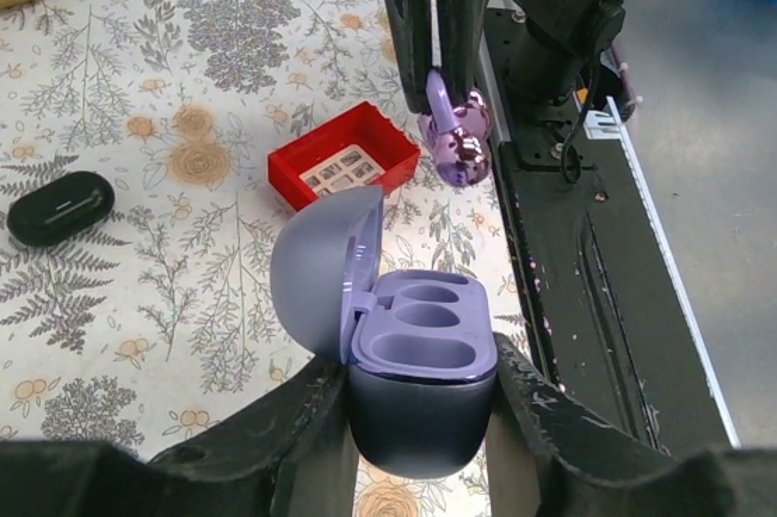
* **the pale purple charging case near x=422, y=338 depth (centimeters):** 11.1
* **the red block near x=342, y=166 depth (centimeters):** 48.3
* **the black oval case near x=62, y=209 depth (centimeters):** 39.2
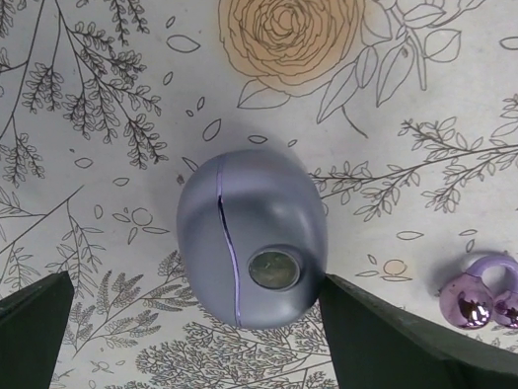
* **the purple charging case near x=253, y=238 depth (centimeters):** 12.8
